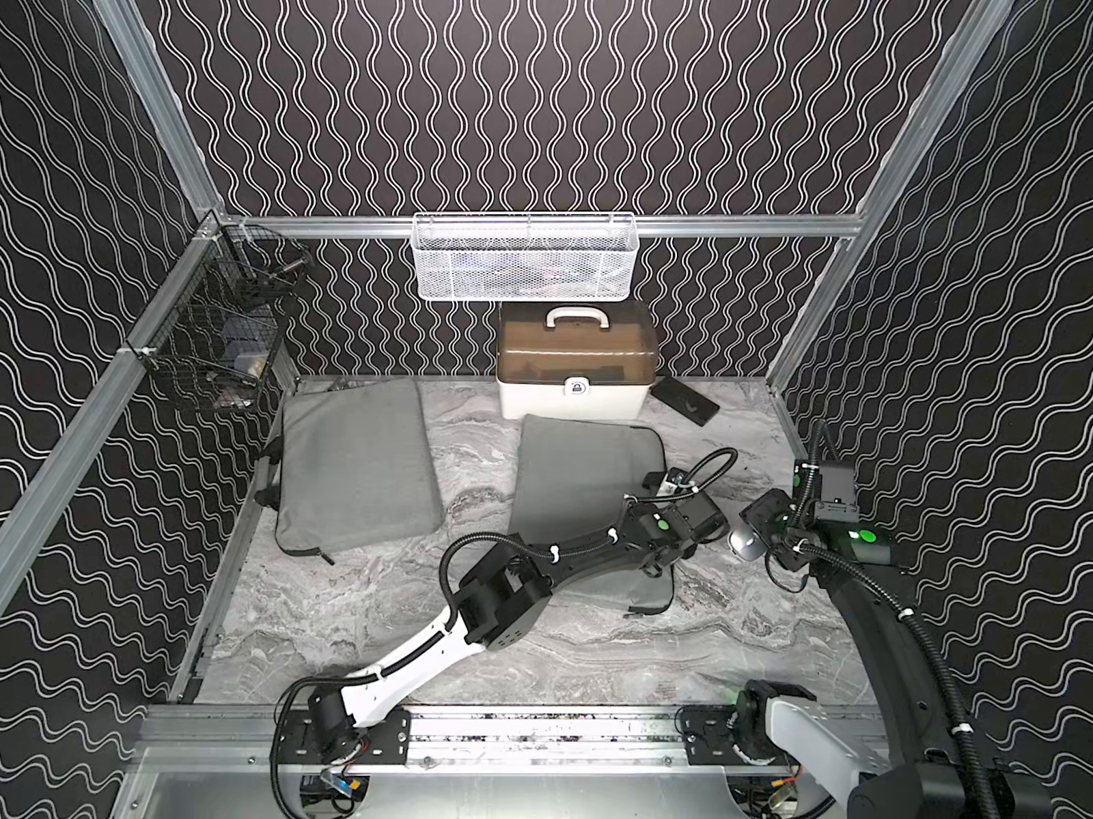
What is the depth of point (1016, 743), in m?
0.663
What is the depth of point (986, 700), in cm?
69.9
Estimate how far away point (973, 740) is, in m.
0.402
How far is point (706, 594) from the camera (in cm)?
90.2
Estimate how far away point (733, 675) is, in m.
0.816
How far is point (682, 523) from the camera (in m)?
0.750
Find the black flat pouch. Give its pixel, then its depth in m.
(687, 403), 1.155 m
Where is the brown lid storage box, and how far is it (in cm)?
(575, 360), 112.9 cm
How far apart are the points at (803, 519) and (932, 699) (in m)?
0.241
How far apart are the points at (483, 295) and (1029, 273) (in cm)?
76.4
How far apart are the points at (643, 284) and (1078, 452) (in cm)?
70.5
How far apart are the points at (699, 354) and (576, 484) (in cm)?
48.5
